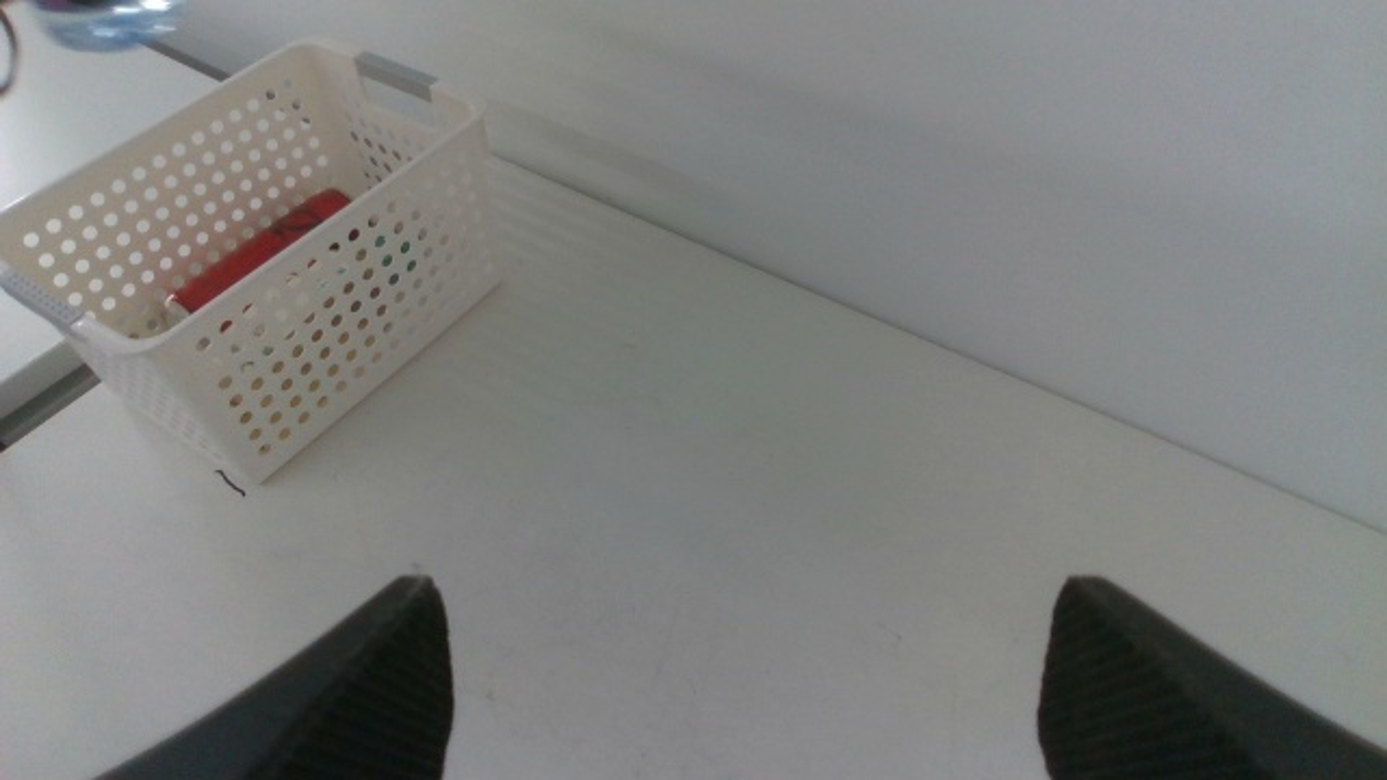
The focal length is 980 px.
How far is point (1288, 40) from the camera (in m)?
0.432
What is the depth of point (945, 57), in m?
0.543
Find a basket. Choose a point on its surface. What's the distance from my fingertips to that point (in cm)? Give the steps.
Where the fingertips would meet: pixel (748, 649), depth ≈ 11.9 cm
Basket: pixel (248, 375), depth ≈ 55.8 cm
Ahead = object depth − fingertip depth = 55.8 − 11.9 = 43.9 cm
Right of the fingertips ≈ -25.9 cm
Down from the fingertips ≈ -3.9 cm
Total distance = √(ahead² + right² + down²) = √(43.9² + (-25.9)² + (-3.9)²) = 51.1 cm
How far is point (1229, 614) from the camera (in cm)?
54.7
